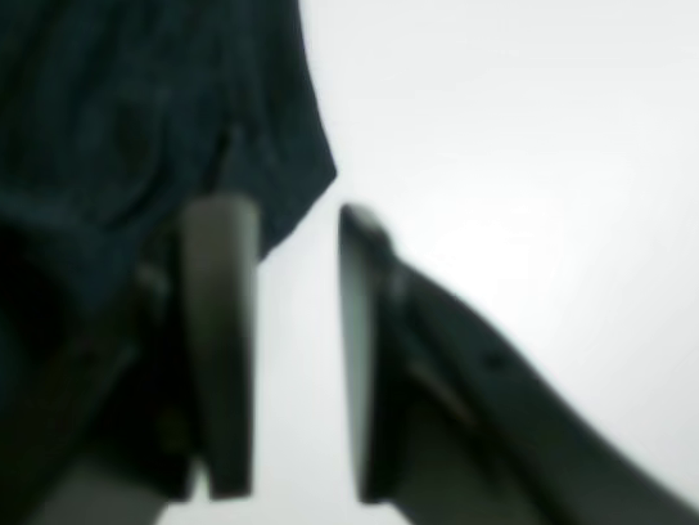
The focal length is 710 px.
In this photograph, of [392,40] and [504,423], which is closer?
[504,423]

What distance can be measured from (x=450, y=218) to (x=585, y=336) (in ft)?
0.184

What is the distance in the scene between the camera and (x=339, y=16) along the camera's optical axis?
24.0cm

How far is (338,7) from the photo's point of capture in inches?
9.47

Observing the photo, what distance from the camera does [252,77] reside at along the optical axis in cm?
21.6

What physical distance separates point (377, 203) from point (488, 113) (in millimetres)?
57

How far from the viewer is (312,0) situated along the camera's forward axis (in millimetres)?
238

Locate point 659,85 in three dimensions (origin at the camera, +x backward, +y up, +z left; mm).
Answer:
(-277, 65, -115)

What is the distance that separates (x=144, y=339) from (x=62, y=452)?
0.021 m

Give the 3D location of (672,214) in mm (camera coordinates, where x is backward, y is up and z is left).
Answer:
(-256, 16, -112)

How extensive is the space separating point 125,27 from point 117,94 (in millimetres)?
24

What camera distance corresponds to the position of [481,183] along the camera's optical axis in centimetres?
23.4

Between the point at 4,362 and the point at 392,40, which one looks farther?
the point at 392,40

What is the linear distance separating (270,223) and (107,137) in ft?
0.168

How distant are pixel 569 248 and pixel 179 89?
0.133 meters

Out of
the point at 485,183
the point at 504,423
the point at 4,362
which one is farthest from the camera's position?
the point at 485,183

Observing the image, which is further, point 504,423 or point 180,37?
point 180,37

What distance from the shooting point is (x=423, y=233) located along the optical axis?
0.220 meters

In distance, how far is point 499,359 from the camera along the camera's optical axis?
0.082 m

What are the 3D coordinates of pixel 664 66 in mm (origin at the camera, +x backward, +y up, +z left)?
(-282, 74, -118)

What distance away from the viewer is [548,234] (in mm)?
235

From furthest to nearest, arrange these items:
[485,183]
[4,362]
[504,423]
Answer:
[485,183]
[4,362]
[504,423]

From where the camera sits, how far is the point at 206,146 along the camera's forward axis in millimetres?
203
